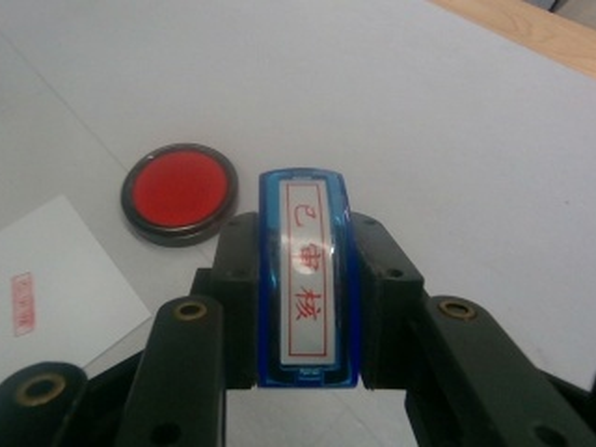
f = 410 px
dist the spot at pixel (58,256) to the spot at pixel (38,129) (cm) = 11.1
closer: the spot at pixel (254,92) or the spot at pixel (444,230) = spot at pixel (444,230)
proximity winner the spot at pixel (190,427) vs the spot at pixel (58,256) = spot at pixel (190,427)
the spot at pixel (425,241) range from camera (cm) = 23.4
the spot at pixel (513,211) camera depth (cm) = 24.8
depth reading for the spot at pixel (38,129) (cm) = 27.0
